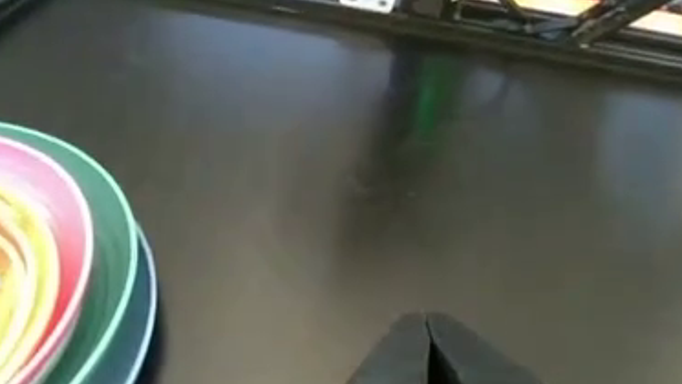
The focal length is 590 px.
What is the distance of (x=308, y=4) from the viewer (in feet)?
1.88

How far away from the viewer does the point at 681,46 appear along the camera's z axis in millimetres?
568

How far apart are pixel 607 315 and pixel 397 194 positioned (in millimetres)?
151

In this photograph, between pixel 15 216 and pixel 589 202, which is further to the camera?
pixel 589 202

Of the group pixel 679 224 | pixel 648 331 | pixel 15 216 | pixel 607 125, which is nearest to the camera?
pixel 15 216

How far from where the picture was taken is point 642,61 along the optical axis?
541 mm

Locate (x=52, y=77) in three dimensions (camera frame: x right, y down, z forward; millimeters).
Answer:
(-222, -87, 469)

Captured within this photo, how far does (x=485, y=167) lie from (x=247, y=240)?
18.2cm

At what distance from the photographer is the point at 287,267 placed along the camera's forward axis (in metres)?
0.34

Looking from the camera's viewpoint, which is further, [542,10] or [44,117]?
[542,10]

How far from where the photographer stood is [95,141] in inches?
16.35

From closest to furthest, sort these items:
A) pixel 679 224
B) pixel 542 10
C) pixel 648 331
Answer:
pixel 648 331 → pixel 679 224 → pixel 542 10

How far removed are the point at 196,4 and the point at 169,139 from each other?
0.689ft

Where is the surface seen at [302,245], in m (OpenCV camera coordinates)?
(-0.023, 0.033, 0.357)

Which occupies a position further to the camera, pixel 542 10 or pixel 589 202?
pixel 542 10

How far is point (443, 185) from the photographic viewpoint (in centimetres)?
41.0

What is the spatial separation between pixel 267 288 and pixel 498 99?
0.896ft

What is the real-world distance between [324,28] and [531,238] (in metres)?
0.30

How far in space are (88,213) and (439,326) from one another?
23.3 cm

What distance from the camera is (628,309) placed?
1.109 ft

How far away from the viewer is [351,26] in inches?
22.52

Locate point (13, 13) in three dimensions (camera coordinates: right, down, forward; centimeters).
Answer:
(-28.4, -15.4, 53.4)

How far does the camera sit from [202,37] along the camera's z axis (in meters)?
0.54
